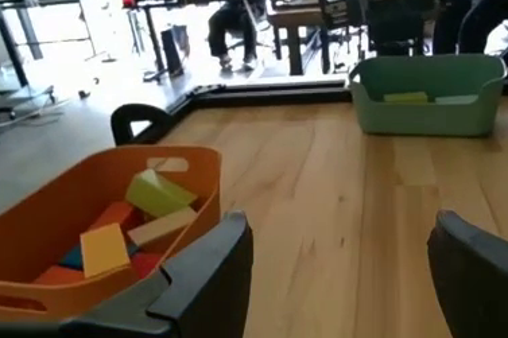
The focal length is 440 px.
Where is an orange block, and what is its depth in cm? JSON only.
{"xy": [131, 216], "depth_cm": 39.7}
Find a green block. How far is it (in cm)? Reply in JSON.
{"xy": [162, 197], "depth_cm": 39.4}
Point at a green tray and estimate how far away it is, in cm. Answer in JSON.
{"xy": [461, 80], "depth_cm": 54.6}
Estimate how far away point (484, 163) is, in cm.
42.7
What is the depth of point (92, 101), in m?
3.189
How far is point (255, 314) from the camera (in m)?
0.296
